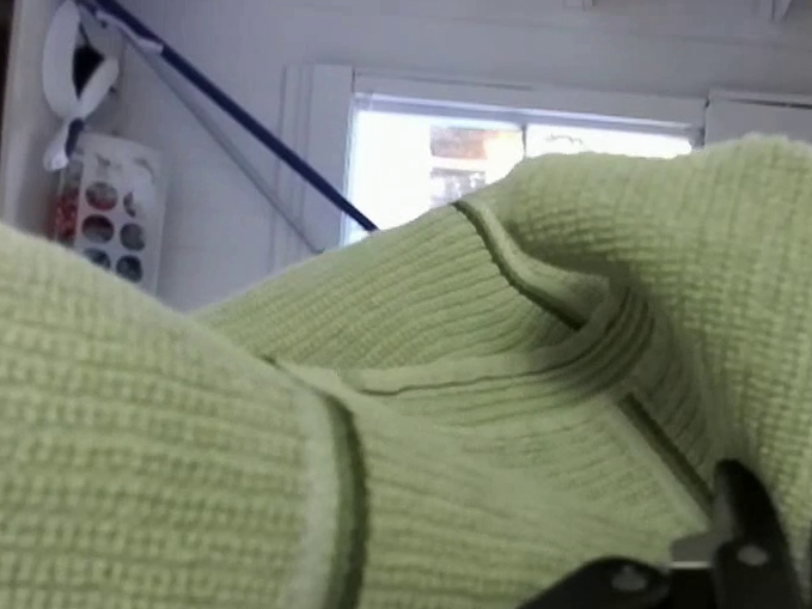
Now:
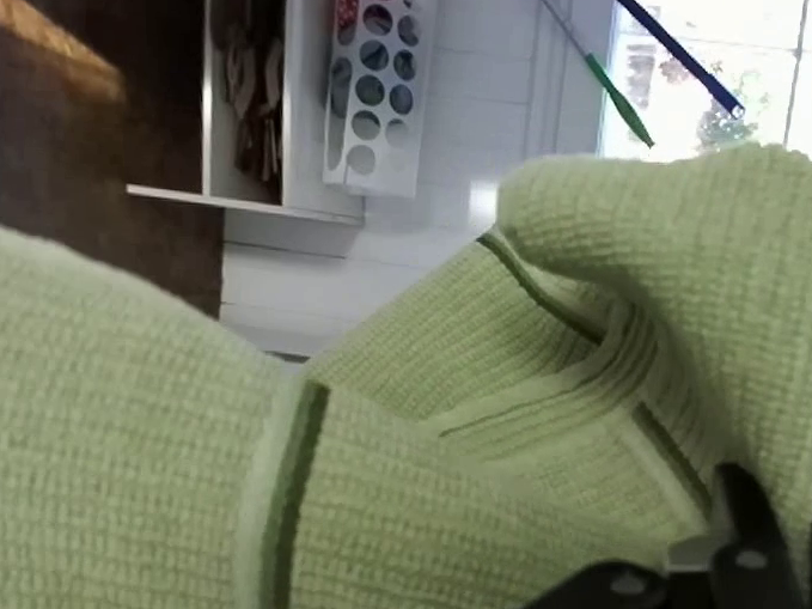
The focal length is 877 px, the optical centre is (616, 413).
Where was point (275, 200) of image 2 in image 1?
out of view
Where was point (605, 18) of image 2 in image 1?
[335, 220]
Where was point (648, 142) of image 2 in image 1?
hidden
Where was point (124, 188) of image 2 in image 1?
out of view
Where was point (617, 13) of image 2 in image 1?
[346, 213]
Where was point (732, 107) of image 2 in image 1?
hidden
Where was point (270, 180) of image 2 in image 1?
out of view
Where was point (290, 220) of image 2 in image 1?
hidden
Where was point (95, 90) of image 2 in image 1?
out of view
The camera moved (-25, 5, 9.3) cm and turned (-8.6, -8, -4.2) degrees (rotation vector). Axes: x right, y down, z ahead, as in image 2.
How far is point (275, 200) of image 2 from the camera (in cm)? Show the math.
Same point in image 1: out of view, so can't triangulate
Estimated depth: about 150.6 cm
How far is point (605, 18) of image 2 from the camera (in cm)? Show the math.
Same point in image 1: (335, 220)
Lens distortion: small
With the camera's turn undone = (335, 220) rotated by (8.6, 8, 4.2) degrees = (475, 69)
Disparity in x = 475 - 605 = -130 px
Pixels from centre = 475 - 616 = -141 px
Depth = (focal length * move right - pixels from centre * move ahead) / disparity = (877 * (-25) - (-141) * 9.3) / (-130) = (-21925 - (-1311.3)) / (-130) = -20613.7 / (-130) = 158.6 cm
